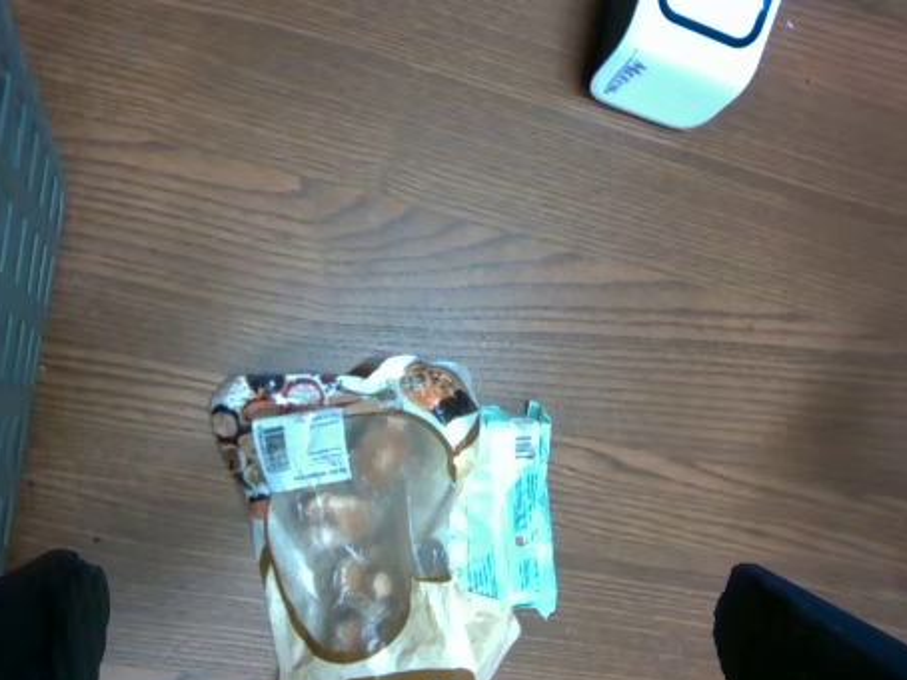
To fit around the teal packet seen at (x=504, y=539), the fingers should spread 0.051 meters.
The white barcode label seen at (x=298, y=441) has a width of 0.047 meters.
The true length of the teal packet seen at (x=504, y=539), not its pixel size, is 0.110 meters.
